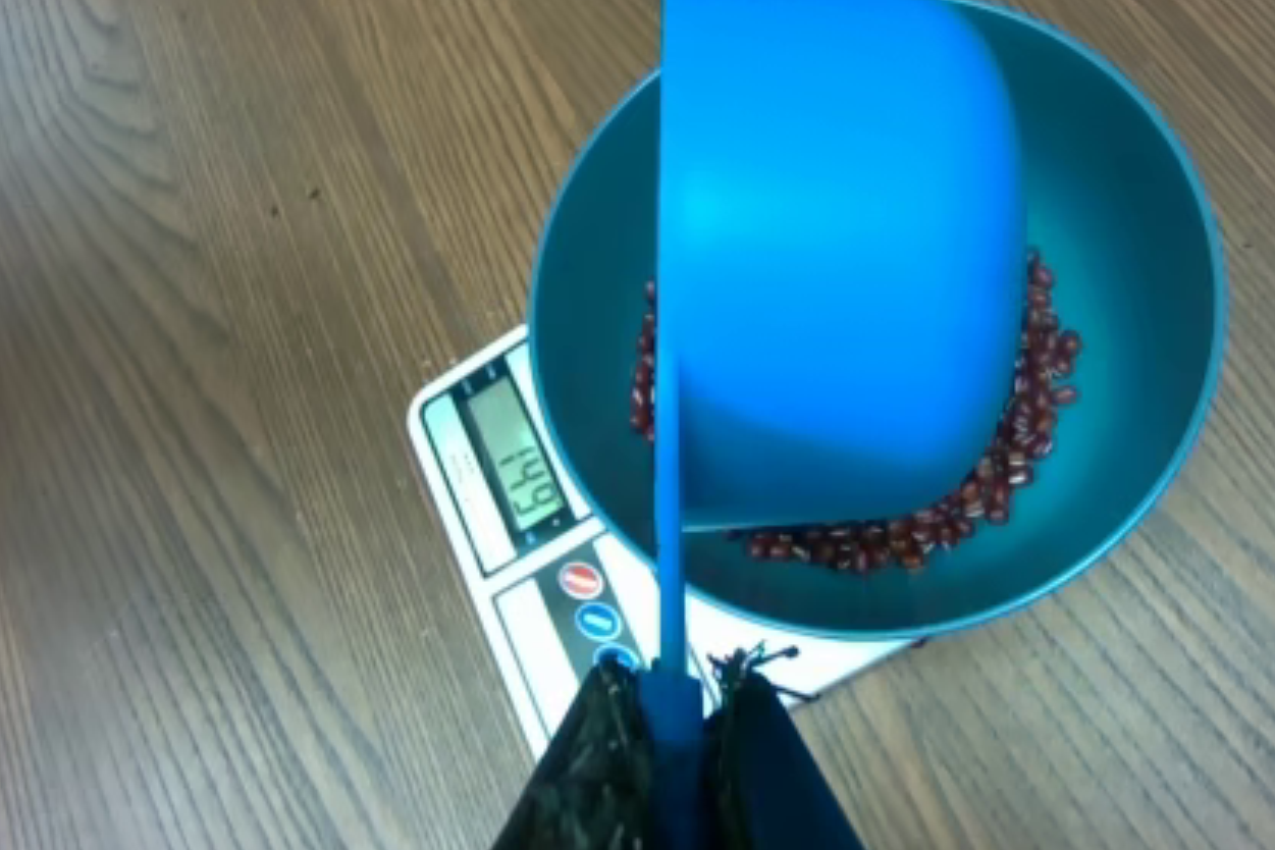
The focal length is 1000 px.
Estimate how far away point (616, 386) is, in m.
0.287
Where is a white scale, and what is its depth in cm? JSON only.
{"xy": [554, 579], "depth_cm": 32.4}
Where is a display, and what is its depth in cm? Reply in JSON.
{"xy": [515, 454], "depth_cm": 34.0}
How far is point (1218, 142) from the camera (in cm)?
34.0
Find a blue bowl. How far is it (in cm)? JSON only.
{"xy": [1120, 209], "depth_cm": 26.1}
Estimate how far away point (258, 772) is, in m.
0.341
